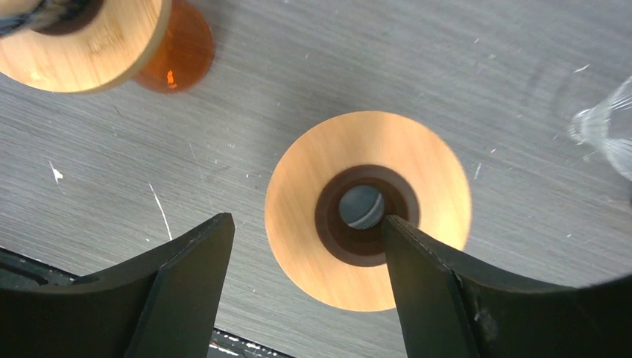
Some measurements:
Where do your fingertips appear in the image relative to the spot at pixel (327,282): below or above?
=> above
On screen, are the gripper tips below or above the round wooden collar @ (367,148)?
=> below
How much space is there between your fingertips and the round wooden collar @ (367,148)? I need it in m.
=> ~0.059 m
